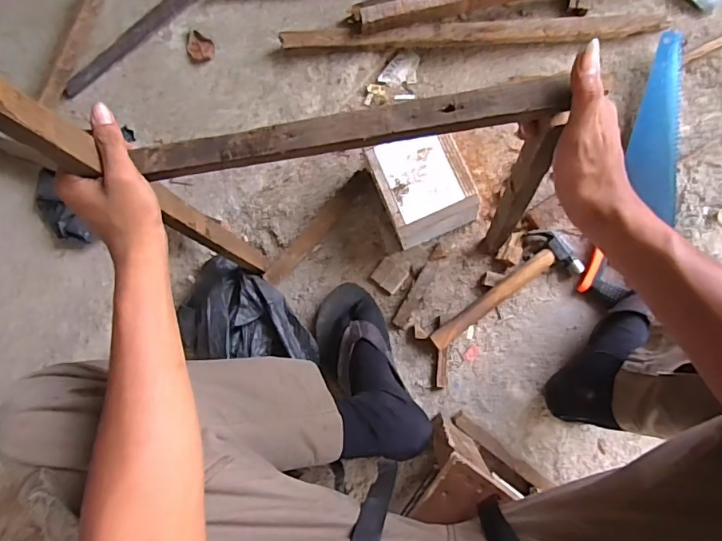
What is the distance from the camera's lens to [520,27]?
29.92 inches

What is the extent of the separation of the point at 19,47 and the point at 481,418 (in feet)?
3.417

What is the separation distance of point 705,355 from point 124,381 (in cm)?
40.2

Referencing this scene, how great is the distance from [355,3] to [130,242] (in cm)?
60.3

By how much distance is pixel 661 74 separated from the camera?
73.9 cm

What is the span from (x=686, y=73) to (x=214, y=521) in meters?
0.881

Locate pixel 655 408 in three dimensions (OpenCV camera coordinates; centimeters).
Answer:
(30.1, 14.1, 51.0)

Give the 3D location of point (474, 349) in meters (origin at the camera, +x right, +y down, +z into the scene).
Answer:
(0.173, 0.120, 0.747)

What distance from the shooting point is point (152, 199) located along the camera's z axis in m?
0.395

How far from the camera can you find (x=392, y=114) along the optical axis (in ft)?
1.230

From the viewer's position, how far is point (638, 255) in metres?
0.351

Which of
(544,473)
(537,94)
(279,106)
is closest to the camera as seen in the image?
(537,94)

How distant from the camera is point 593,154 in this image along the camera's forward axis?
1.160 feet

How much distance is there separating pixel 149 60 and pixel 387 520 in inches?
31.90

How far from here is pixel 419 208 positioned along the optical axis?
2.220 ft

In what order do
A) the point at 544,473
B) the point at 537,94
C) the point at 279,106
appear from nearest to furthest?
the point at 537,94
the point at 544,473
the point at 279,106

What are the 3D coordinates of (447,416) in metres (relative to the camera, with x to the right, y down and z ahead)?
(0.130, 0.220, 0.736)

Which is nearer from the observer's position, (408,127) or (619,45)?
(408,127)

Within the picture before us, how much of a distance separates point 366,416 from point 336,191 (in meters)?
0.356

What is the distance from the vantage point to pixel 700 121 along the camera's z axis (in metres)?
0.740

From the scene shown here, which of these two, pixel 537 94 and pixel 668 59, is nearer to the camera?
pixel 537 94

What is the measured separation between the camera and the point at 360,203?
31.20 inches
